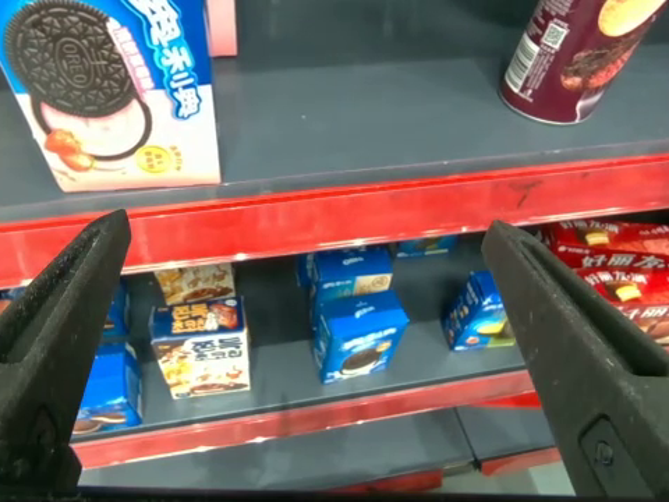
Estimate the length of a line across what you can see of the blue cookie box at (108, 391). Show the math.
True span ≈ 11.1 cm
Edges: (107, 345), (109, 430)
Apparent span = √((109 - 107)² + (430 - 345)²) = 85 px
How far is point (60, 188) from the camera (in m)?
0.273
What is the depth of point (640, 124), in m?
0.318
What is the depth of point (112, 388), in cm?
54.1
